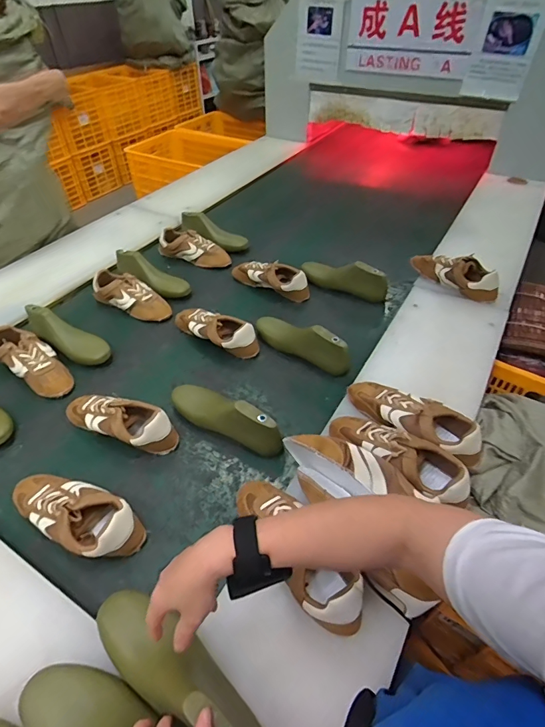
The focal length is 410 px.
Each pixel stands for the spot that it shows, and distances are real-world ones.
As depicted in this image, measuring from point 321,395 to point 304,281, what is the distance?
359 mm

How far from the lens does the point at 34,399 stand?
89.9 cm

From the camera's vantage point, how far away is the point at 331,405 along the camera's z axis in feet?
2.90

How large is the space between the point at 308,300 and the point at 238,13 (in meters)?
1.88

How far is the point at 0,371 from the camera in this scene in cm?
94.9

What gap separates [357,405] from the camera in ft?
2.60

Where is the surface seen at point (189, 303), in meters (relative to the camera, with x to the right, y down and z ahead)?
(-0.241, -0.175, 1.183)

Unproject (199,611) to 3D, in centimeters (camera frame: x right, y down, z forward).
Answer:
(-7.2, 24.3, 39.9)

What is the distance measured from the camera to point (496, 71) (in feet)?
5.05

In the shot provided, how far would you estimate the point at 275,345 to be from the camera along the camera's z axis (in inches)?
39.13

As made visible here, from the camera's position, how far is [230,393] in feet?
2.95

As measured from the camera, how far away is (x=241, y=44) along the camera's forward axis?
2107 millimetres

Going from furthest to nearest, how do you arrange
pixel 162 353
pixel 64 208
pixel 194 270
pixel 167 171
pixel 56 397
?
1. pixel 167 171
2. pixel 64 208
3. pixel 194 270
4. pixel 162 353
5. pixel 56 397

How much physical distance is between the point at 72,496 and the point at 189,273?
806 millimetres

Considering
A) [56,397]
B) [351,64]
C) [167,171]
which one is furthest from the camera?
[167,171]

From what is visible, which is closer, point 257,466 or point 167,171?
point 257,466

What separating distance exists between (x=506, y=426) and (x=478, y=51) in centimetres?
141.2

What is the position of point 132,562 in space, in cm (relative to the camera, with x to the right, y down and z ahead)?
(-22.5, 31.9, 65.3)

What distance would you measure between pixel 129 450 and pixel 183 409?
129mm

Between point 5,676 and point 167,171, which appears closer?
point 5,676

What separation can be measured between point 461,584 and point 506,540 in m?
0.04

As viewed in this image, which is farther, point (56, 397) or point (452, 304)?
point (452, 304)

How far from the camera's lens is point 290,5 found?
171.0 centimetres
